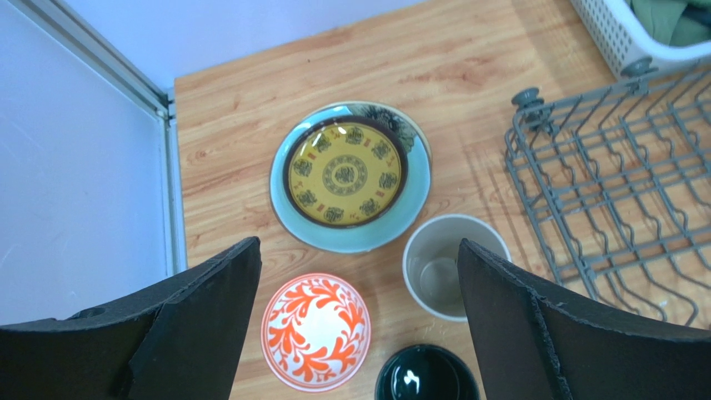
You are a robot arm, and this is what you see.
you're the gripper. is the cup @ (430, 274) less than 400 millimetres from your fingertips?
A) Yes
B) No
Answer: A)
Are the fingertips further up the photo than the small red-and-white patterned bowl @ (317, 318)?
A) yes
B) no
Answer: A)
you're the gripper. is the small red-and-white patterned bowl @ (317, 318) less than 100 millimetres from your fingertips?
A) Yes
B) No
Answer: B)
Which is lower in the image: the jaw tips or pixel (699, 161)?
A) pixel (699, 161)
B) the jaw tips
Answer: B)
